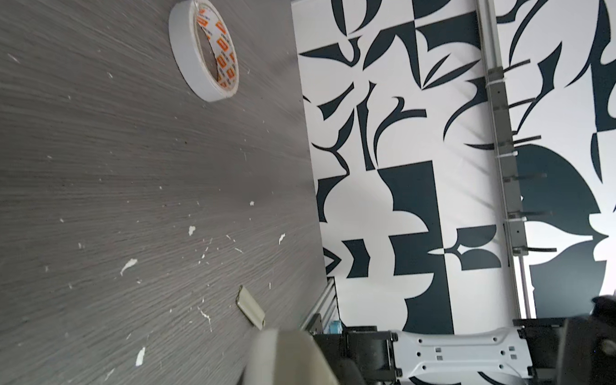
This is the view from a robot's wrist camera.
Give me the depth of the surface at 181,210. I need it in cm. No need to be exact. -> 27
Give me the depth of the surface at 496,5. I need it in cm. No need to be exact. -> 74
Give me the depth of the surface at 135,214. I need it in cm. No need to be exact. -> 22
